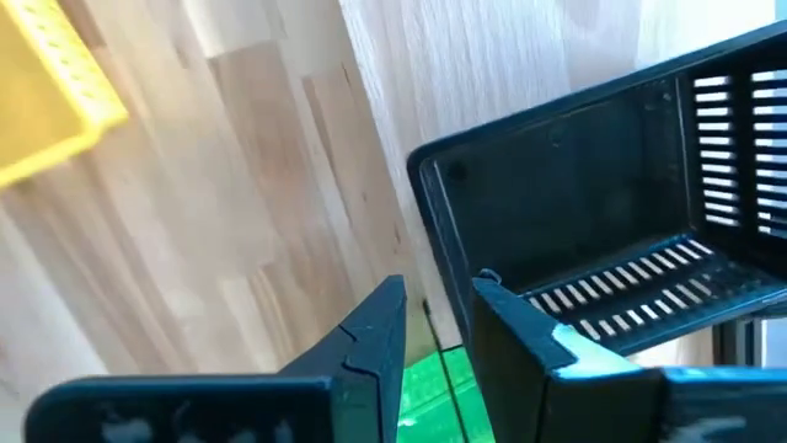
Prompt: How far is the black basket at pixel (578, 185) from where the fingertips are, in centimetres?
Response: 13 cm.

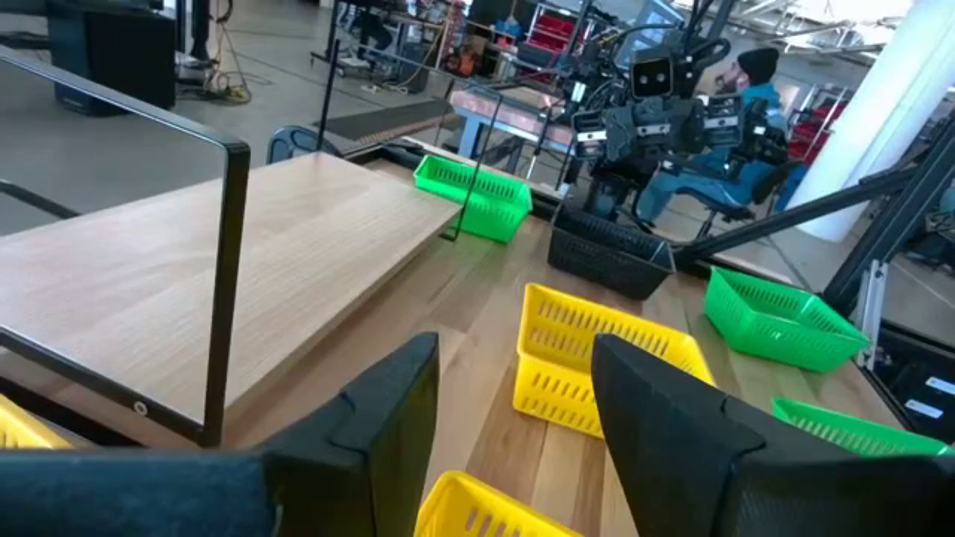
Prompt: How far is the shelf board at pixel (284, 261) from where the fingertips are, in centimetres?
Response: 31 cm.

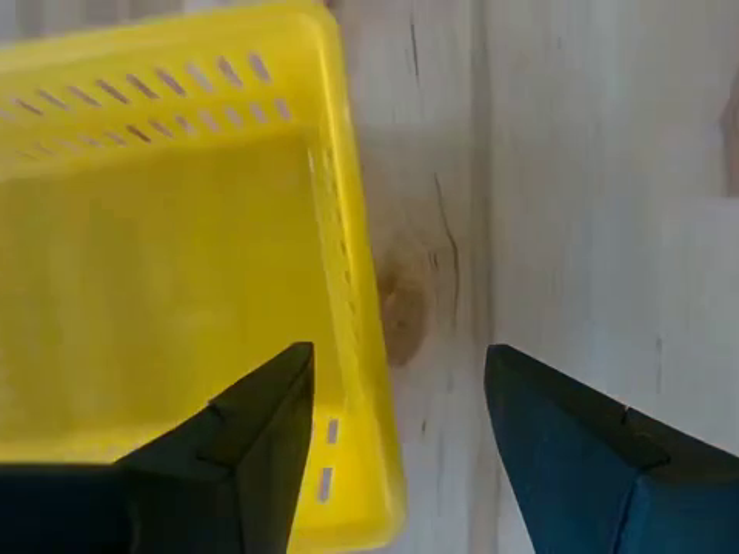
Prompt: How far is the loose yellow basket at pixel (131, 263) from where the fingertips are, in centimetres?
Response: 10 cm.

